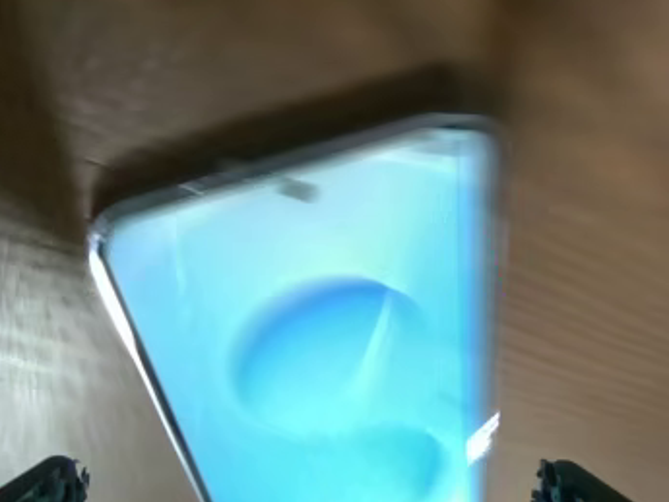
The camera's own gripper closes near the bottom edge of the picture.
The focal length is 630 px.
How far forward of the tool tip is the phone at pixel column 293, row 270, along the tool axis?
0.038 m
